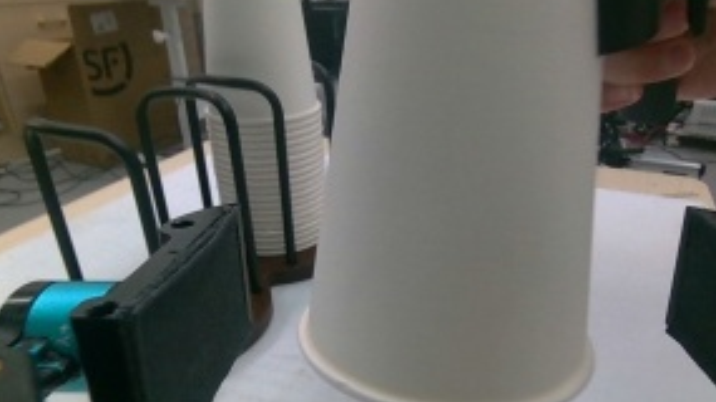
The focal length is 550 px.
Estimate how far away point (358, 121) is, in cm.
10.7
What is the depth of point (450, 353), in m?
0.104
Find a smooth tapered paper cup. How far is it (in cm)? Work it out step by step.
Pixel: (443, 330)
Opposite edges: (330, 172), (591, 180)
Size in the image = sqrt((591 - 330)^2 + (180 - 172)^2) = 261 px
Real size: about 5.3 cm
Depth = focal length * real size / size in the image = 550 * 5.3 / 261 = 11.2 cm
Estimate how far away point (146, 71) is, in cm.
248.1
